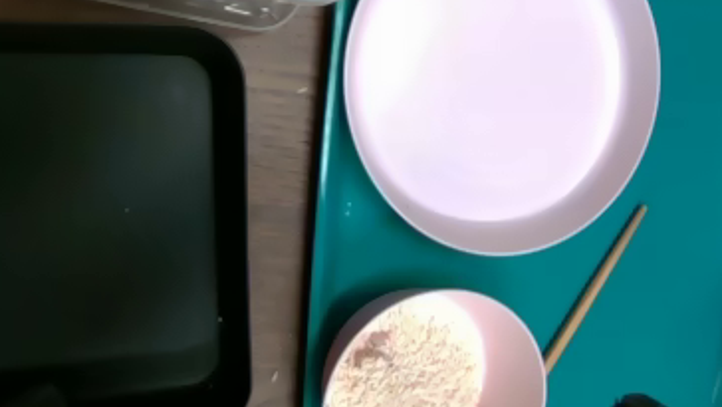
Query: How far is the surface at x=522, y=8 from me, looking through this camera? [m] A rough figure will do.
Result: 0.35 m
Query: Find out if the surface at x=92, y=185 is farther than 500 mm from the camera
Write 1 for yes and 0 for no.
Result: 0
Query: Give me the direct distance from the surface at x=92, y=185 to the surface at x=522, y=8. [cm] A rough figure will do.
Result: 24 cm
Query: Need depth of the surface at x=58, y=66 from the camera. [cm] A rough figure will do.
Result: 29 cm
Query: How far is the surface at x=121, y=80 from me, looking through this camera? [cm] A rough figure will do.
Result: 30 cm
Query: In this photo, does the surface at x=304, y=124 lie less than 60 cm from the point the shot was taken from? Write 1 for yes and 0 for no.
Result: 1
